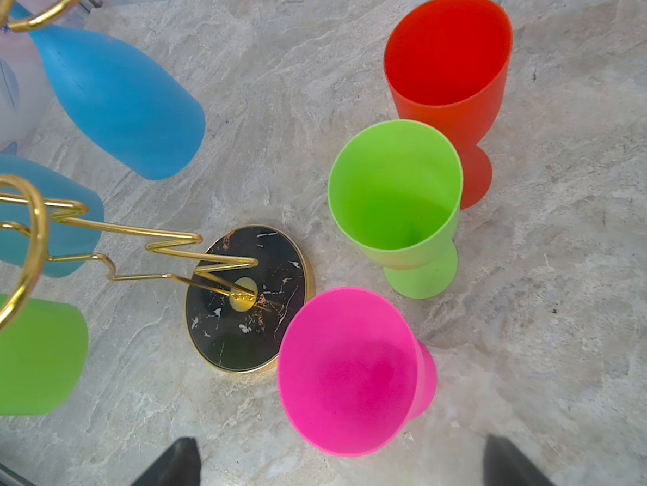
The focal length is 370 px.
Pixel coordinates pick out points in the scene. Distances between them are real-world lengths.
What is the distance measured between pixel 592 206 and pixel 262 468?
39.8cm

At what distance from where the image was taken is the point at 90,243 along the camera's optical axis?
1.105ft

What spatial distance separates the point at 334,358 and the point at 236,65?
1.517 feet

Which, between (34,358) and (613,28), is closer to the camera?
(34,358)

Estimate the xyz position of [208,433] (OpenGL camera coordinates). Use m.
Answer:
(-0.122, -0.191, -0.397)

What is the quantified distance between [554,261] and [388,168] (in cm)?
19.1

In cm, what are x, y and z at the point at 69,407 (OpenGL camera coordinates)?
(-31.7, -19.2, -47.6)

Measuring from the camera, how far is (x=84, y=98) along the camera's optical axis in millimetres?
263

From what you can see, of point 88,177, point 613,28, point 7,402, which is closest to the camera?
point 7,402

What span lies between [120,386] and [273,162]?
317 mm

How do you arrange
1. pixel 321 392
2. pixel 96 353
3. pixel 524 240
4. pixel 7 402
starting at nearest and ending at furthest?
pixel 321 392
pixel 7 402
pixel 524 240
pixel 96 353

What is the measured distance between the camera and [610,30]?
373 mm

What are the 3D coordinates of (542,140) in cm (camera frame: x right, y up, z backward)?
(22.5, 9.8, -36.4)

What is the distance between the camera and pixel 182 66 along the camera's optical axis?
1.978ft

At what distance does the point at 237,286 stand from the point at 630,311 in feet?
1.17

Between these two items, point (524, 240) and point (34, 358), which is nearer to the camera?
point (34, 358)

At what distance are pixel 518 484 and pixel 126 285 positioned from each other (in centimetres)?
52.7

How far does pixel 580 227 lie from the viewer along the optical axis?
1.073ft

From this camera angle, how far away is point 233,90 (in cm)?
54.6

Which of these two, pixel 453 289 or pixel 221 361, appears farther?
pixel 221 361

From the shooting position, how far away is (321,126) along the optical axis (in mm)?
469

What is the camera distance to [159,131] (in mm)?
288

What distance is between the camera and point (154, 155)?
30.2 centimetres
